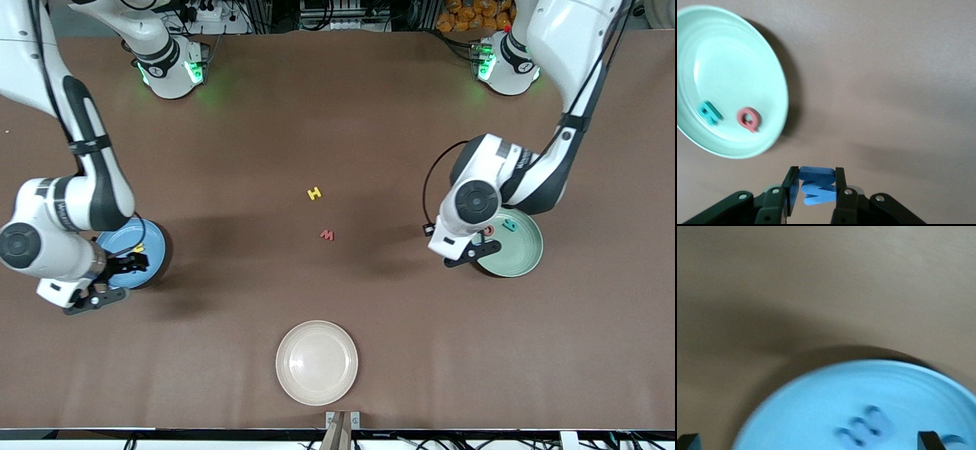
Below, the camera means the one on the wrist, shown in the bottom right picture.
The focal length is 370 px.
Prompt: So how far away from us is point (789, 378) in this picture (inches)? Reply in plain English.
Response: In this image, the depth of point (789, 378) is roughly 10.3 inches.

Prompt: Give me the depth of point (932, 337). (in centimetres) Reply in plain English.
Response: The estimated depth of point (932, 337) from the camera is 25.5 centimetres.

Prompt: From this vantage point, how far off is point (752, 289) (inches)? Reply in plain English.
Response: Point (752, 289) sits 9.6 inches from the camera.

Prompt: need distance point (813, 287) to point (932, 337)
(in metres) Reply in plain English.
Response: Point (813, 287) and point (932, 337) sit about 0.090 metres from each other.

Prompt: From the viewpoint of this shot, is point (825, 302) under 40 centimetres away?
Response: Yes

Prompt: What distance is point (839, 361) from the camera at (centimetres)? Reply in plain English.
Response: From the viewpoint of this photo, point (839, 361) is 25.9 centimetres away.

